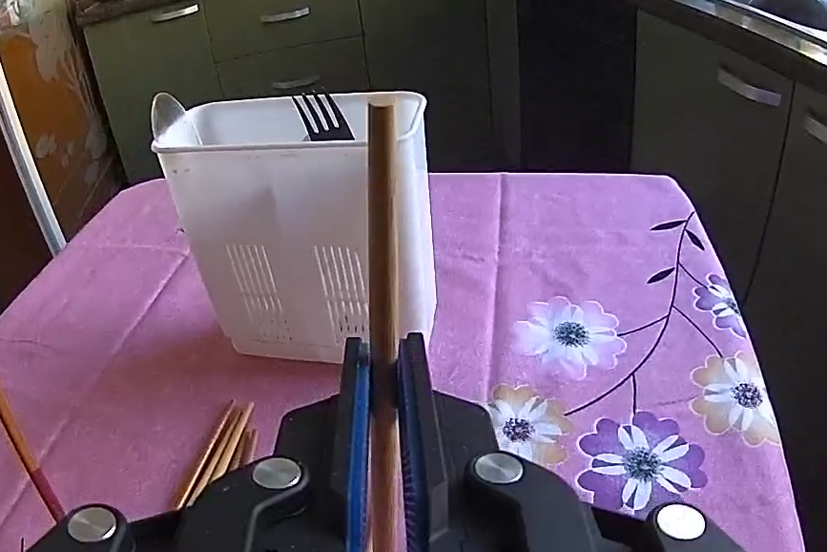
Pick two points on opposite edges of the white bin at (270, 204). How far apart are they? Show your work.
True size: about 16.1 cm
Opposite edges: (287, 98), (302, 359)
Size in the image = sqrt((302 - 287)^2 + (359 - 98)^2) = 261 px
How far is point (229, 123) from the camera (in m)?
0.345
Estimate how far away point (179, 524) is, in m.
0.068
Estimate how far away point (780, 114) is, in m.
0.620
